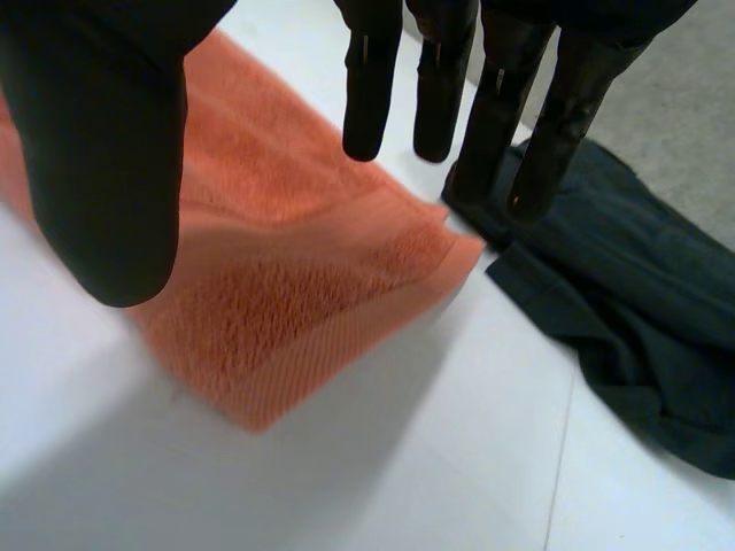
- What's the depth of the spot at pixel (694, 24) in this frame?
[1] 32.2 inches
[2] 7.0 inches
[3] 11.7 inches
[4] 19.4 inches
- [4]
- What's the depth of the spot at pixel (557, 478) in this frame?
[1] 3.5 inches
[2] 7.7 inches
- [2]
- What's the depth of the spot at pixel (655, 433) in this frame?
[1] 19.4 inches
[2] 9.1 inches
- [2]
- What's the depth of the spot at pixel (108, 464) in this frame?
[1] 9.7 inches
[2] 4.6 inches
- [2]
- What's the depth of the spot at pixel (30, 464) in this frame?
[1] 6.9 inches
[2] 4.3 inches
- [2]
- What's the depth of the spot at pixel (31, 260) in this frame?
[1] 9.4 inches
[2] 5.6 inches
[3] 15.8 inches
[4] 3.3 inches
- [2]
